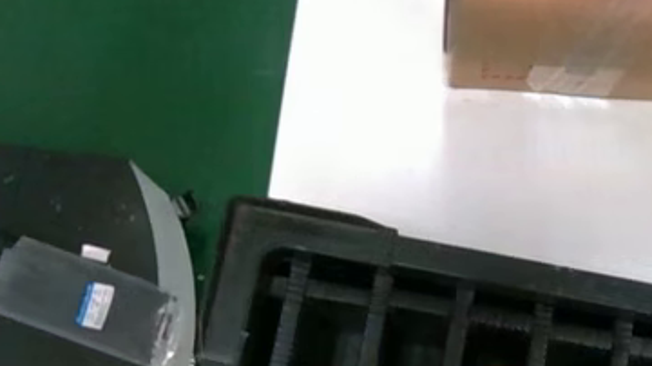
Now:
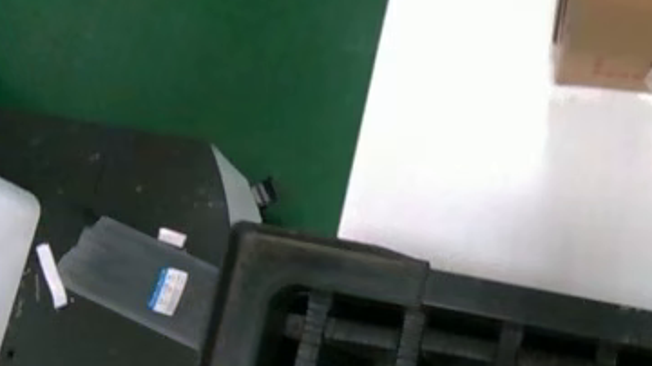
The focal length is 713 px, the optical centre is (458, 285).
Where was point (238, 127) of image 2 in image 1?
[152, 142]
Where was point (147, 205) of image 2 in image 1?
[67, 223]
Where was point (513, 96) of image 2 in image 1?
[413, 100]
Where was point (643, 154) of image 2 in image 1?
[530, 145]
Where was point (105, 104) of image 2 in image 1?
[13, 125]
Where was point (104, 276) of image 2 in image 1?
[28, 295]
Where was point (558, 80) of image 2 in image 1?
[452, 84]
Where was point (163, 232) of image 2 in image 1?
[86, 249]
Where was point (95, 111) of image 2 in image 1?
[2, 133]
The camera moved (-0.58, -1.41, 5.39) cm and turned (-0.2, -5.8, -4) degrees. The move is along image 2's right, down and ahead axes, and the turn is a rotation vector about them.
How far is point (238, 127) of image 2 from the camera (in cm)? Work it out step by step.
In image 1: (152, 142)
Lens distortion: small
Corrected for the turn = (152, 142) rotated by (0.2, 5.8, 4) degrees = (244, 127)
Shift in x = 244 - 238 = 6 px, too small to triangulate
Estimated depth ≈ 115.9 cm
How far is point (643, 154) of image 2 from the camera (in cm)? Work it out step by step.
In image 1: (530, 145)
Lens distortion: small
Corrected for the turn = (530, 145) rotated by (0.2, 5.8, 4) degrees = (614, 148)
Shift in x = 614 - 643 = -29 px
Pixels from centre = 614 - 458 = 156 px
Depth = (focal length · move right - pixels from centre · move ahead) / shift = (713 · (-0.58) - 156 · 5.39) / (-29) = (-413.54 - 840.84) / (-29) = -1254.38 / (-29) = 43.3 cm
